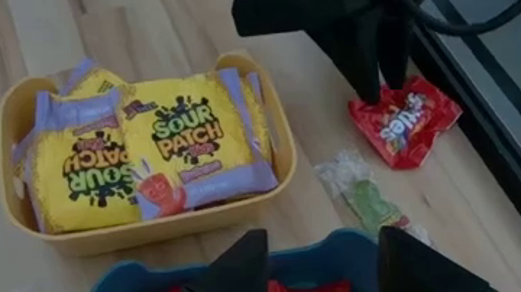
**Question:** Where would the yellow packet near column 78, row 171 land, top or bottom, once the image is given a quarter-turn clockwise?
A. top B. bottom
**Answer:** A.

**Question:** From this camera angle, which side of the red candy packet near column 416, row 113 should you avoid searching to find the yellow packet near column 78, row 171: right or left?
A. right B. left
**Answer:** A.

**Question:** If a hand at the photo's centre retreats from the yellow tray near column 107, row 239, does it go right or left?
A. left B. right
**Answer:** B.

